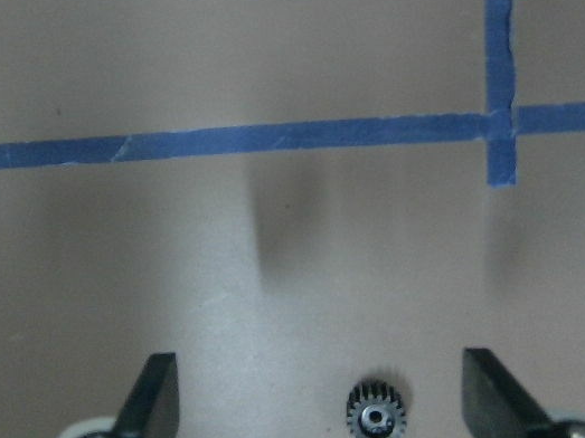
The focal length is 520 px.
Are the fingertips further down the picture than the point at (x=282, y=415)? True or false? false
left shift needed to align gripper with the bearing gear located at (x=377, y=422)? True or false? false
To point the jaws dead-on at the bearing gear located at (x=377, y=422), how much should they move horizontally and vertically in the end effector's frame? right 0.025m / down 0.038m
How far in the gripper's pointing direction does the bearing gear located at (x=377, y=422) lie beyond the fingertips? 0.032m
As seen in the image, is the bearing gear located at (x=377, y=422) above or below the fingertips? below
